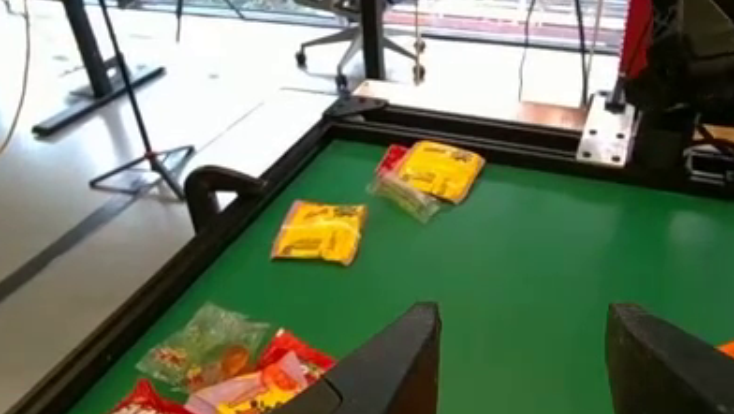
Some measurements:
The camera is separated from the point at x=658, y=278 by 47.4 centimetres.
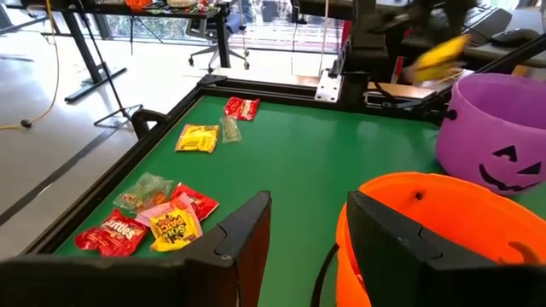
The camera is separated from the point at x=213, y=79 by 70.7 centimetres.
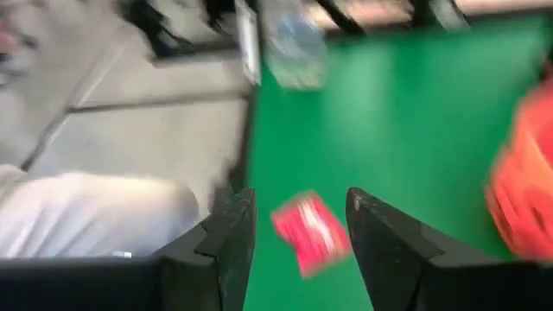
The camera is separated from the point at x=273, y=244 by 34.9 centimetres.
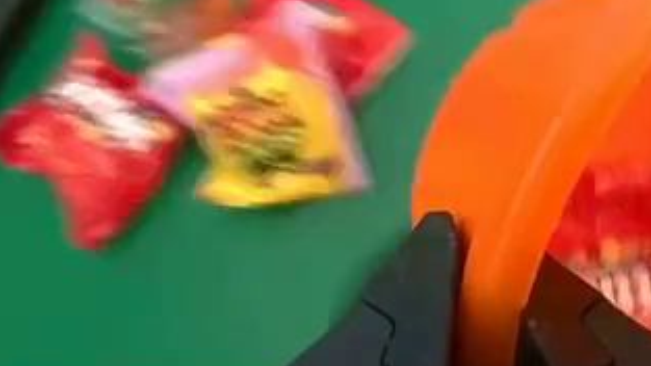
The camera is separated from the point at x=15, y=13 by 31.6 centimetres.
